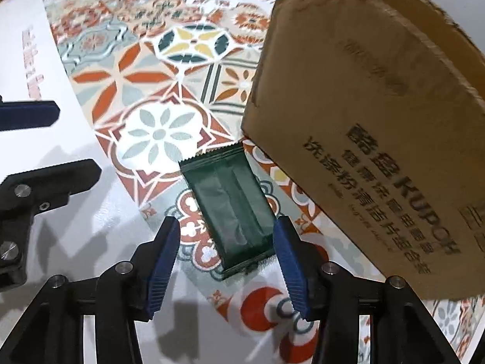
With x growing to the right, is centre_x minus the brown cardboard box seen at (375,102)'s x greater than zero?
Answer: no
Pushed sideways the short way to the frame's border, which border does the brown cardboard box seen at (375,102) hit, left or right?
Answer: right
